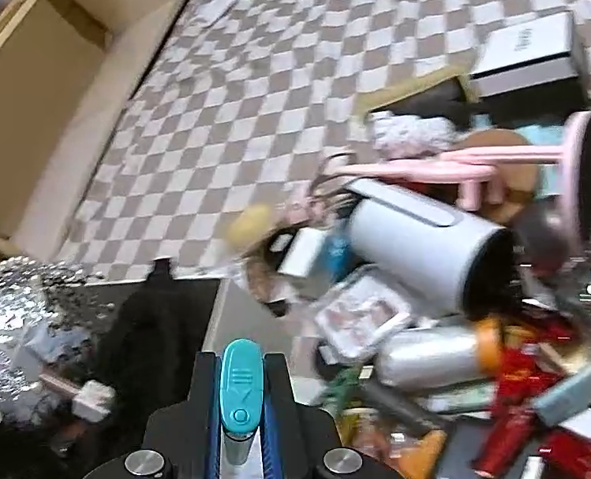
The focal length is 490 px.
Prompt: Which of the spot at pixel [385, 168] and the spot at pixel [166, 65] is at the greater distance from the camera?
A: the spot at pixel [166, 65]
B: the spot at pixel [385, 168]
Response: A: the spot at pixel [166, 65]

Prompt: distance camera the spot at pixel [146, 29]
A: 456.0 centimetres
B: 46.2 centimetres
C: 99.1 centimetres
D: 212.6 centimetres
Response: C: 99.1 centimetres

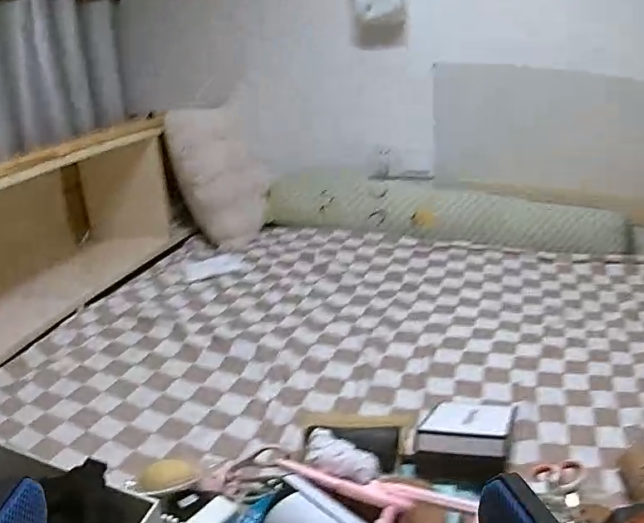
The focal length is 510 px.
Prompt: Which of the spot at pixel [175, 91] and the spot at pixel [2, 279] is at the greater distance from the camera?
A: the spot at pixel [175, 91]
B: the spot at pixel [2, 279]
Response: A: the spot at pixel [175, 91]

Prompt: distance camera the spot at pixel [626, 112]
A: 64.4 centimetres
B: 104.7 centimetres
Response: B: 104.7 centimetres

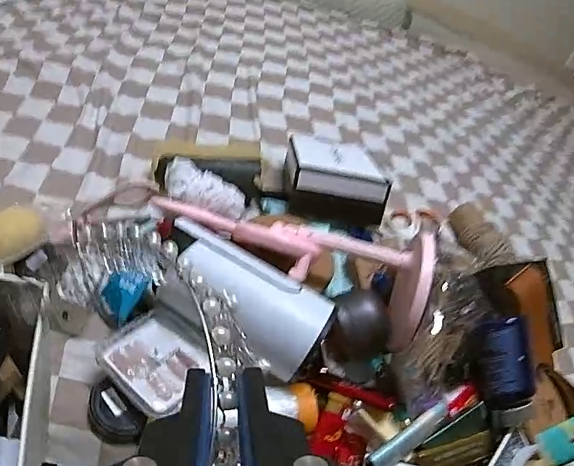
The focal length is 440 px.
Prompt: Which of the spot at pixel [485, 165] and the spot at pixel [467, 377] is at the greater distance from the camera?
A: the spot at pixel [467, 377]
B: the spot at pixel [485, 165]
Response: B: the spot at pixel [485, 165]

Prompt: distance camera the spot at pixel [549, 153]
A: 86.4 centimetres
B: 55.3 centimetres
C: 211.0 centimetres
D: 135.0 centimetres
Response: A: 86.4 centimetres

